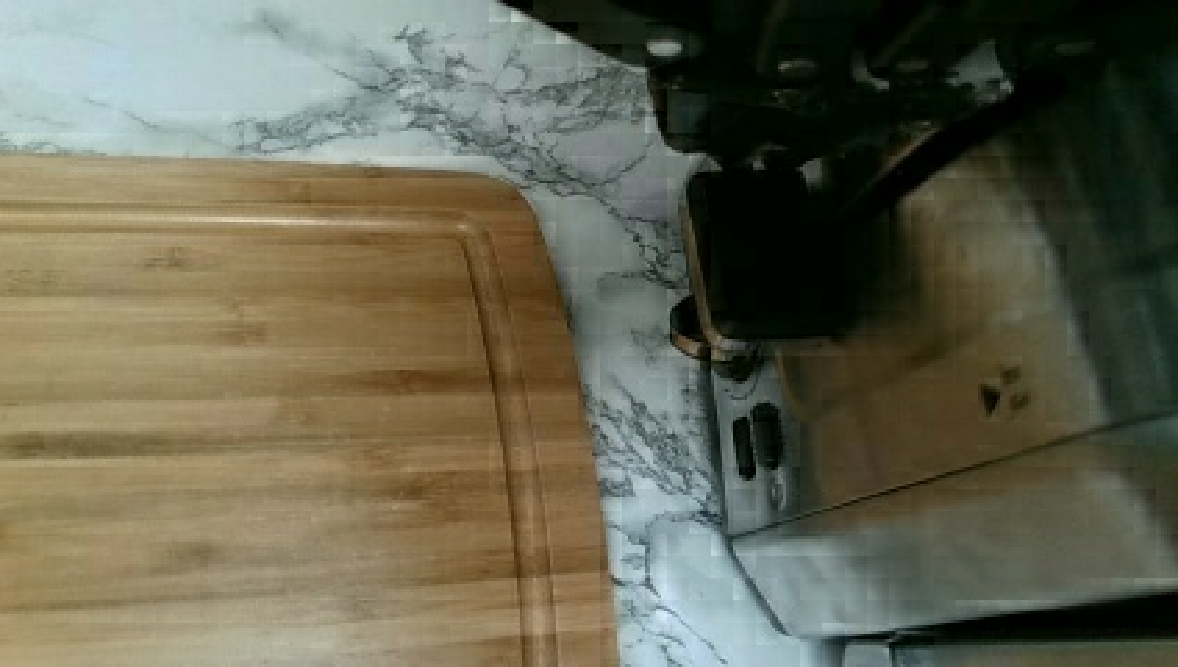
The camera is 259 mm above the countertop.
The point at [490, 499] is 18 mm above the countertop.
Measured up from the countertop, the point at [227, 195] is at 19 mm.
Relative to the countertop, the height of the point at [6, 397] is 20 mm.
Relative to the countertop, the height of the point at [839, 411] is 97 mm.
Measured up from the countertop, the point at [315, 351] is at 19 mm.
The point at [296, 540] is 19 mm above the countertop.
